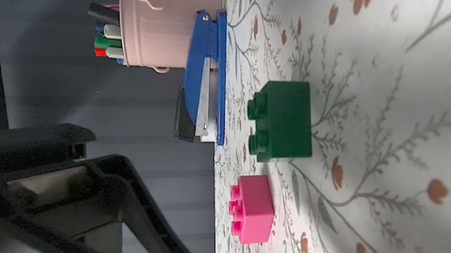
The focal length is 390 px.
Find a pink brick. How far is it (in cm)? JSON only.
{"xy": [249, 207], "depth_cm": 24.4}
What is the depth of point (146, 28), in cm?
44.7
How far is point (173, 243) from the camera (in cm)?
15.1
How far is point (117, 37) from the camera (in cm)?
45.9
